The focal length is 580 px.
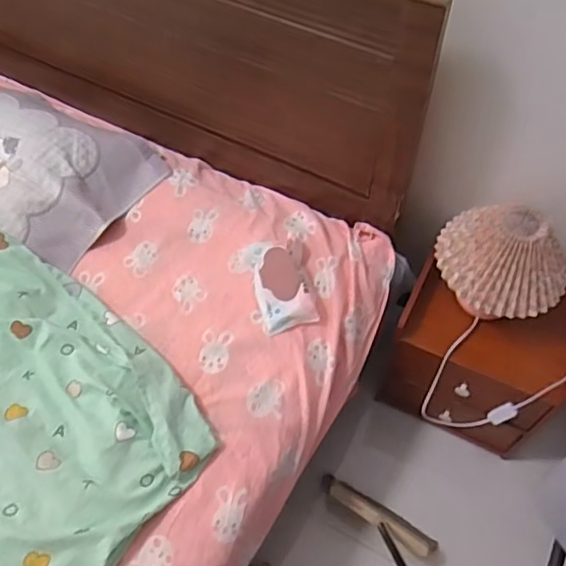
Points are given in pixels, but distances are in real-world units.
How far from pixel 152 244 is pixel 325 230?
347 millimetres

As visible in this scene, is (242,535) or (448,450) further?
(448,450)

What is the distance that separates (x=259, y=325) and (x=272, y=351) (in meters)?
0.053

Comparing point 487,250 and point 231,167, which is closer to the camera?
point 487,250

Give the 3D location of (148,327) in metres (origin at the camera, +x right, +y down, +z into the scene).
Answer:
(-0.248, 0.082, 1.078)

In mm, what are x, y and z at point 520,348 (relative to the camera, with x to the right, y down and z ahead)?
(456, 125, 1118)

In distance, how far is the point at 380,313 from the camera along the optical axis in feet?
3.673

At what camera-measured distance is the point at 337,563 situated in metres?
1.247

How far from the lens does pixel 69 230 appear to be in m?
1.141

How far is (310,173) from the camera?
1173mm

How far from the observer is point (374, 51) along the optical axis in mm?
881

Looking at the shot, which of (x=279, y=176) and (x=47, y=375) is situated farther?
(x=279, y=176)

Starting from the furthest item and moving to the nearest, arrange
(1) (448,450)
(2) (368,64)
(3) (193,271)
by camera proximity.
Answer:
(1) (448,450) > (3) (193,271) > (2) (368,64)

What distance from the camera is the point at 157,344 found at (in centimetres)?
105.8

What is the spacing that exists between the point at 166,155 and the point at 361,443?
3.325 feet

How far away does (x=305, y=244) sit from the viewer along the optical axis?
112.2 centimetres

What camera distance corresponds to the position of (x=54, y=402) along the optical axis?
960mm

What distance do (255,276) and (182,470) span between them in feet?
1.184

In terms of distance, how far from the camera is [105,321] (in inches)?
41.76

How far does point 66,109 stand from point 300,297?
0.805 metres

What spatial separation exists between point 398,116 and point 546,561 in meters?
0.989

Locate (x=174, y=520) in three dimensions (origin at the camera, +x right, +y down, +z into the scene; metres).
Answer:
(-0.167, 0.366, 0.896)

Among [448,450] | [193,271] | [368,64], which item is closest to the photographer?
[368,64]
